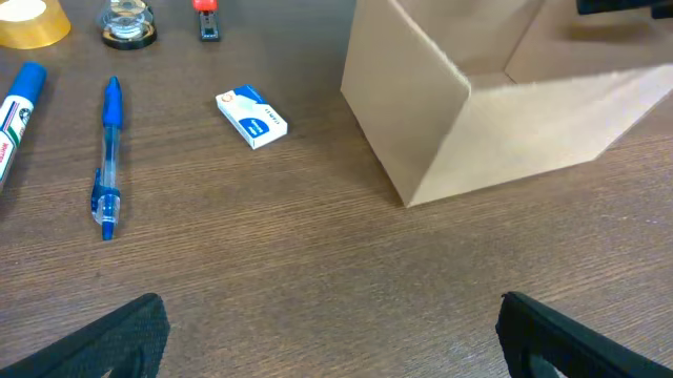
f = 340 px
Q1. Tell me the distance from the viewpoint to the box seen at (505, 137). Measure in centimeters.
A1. 20.2 centimeters.

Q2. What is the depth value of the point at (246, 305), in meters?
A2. Roughly 0.194 meters from the viewpoint.

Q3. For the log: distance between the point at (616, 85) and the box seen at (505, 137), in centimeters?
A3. About 7.0 centimeters.

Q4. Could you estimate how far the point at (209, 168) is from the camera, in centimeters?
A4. 24.1 centimeters, roughly.

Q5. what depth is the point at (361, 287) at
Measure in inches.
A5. About 8.3 inches from the camera.

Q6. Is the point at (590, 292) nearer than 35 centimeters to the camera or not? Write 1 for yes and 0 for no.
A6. 1

